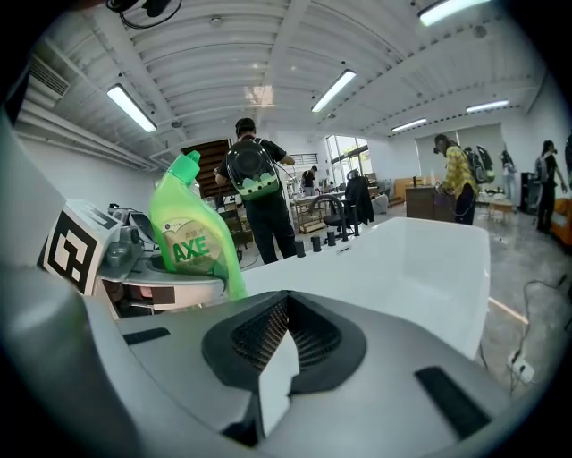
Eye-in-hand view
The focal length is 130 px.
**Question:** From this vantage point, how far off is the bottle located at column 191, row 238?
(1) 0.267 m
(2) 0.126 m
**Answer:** (2)

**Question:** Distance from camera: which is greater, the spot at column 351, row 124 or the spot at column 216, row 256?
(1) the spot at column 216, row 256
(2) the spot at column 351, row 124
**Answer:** (2)

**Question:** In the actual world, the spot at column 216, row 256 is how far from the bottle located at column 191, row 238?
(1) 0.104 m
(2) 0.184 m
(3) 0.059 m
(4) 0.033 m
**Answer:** (4)

